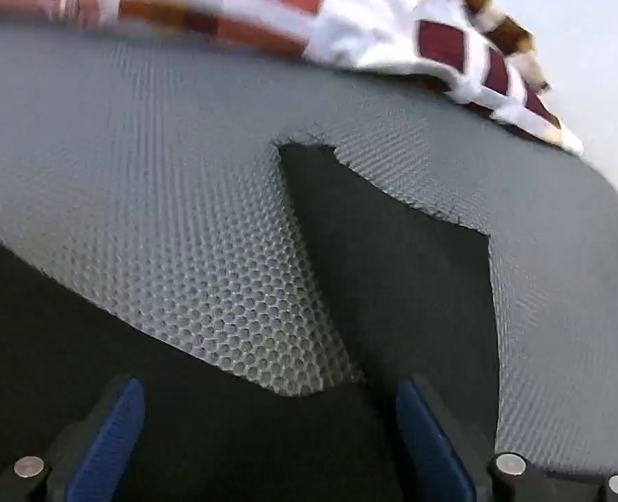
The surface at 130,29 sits 29.8 centimeters from the camera.
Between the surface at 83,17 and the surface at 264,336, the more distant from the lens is the surface at 83,17.
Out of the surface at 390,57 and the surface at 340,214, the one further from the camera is the surface at 390,57.
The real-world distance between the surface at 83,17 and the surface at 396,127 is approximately 28.5 centimeters.
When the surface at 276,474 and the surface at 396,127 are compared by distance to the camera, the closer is the surface at 276,474.
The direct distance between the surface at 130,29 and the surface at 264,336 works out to 28.8 centimeters.
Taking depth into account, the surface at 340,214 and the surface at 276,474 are 13.1 centimeters apart.
